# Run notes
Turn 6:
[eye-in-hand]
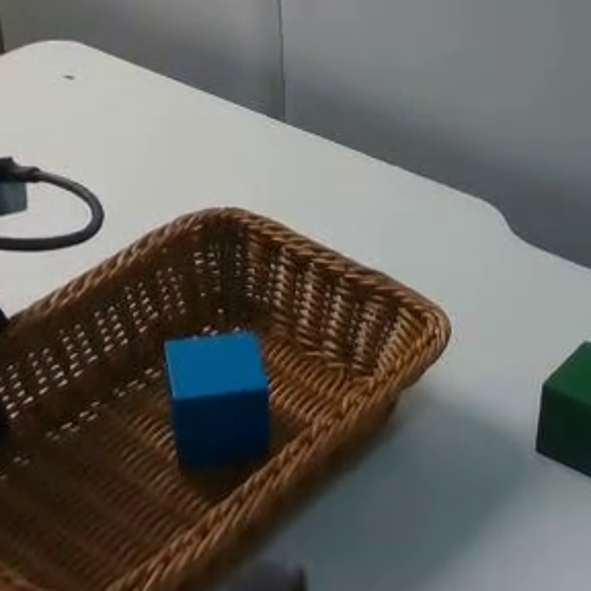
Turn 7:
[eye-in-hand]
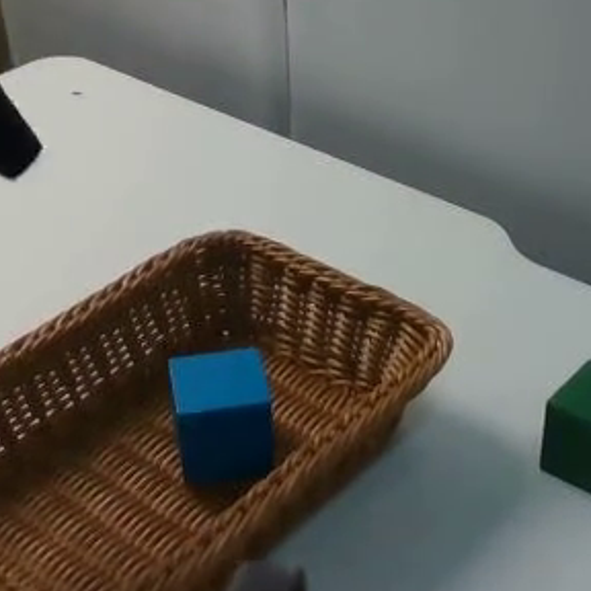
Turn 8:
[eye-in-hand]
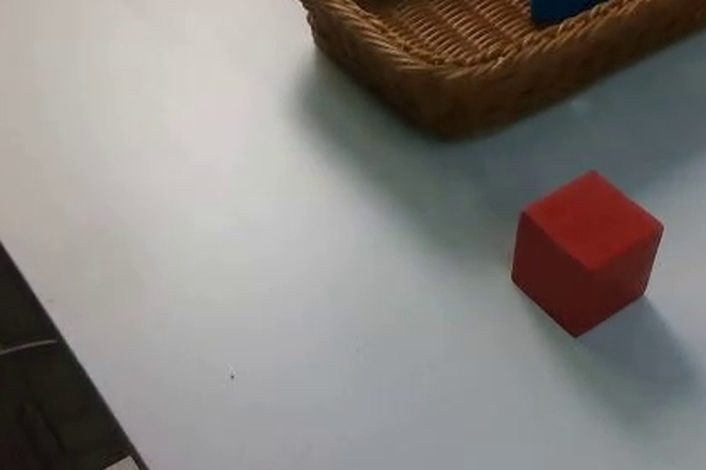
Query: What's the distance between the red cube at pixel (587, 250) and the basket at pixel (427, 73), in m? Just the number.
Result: 0.13
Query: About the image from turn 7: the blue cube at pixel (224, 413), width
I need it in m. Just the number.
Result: 0.05
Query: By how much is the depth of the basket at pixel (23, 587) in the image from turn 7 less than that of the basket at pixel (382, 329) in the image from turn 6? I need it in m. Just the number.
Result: 0.19
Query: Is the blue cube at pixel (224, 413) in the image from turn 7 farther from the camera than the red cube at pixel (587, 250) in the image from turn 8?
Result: yes
